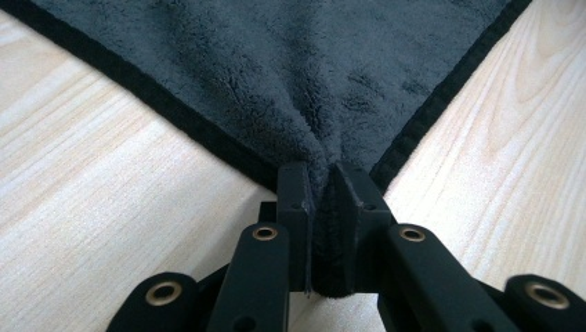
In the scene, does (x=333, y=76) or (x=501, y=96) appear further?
(x=501, y=96)

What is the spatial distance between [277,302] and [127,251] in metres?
0.073

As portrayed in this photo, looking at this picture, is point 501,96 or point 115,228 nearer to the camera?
point 115,228

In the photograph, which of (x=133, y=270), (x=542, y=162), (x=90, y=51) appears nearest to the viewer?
(x=133, y=270)

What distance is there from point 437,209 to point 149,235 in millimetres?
110

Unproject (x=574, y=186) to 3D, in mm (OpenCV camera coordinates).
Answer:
(128, 9, 135)

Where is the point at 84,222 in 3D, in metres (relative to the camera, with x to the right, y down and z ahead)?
(-0.071, 0.019, 0.102)

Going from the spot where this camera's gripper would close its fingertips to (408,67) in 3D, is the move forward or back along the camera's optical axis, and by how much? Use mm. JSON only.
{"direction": "forward", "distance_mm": 30}

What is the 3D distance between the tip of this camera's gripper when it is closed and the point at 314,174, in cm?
1.5

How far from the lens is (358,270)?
3.01 inches

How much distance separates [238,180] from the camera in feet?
0.360

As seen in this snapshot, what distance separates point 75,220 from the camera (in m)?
0.102

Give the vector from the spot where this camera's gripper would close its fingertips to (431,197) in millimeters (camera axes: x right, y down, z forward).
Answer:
(48, 5, 10)

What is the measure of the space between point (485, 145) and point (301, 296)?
0.361ft

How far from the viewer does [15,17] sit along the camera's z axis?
0.433ft

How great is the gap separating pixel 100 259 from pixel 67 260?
1.0 cm

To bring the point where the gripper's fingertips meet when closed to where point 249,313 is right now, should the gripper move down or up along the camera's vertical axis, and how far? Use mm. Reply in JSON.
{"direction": "down", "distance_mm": 16}

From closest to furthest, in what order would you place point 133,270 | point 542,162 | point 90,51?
point 133,270
point 90,51
point 542,162

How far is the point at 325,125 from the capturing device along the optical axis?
0.348 feet

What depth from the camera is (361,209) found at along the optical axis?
2.91 inches

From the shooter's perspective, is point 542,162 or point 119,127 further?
point 542,162

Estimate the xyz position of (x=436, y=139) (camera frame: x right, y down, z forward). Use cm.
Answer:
(6.5, -1.2, 13.6)

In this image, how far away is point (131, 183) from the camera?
0.110m

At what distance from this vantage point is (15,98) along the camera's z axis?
0.384ft

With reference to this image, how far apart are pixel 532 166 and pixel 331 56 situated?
4.16 inches

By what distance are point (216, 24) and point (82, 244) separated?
95 mm

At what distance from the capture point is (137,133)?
0.118 m
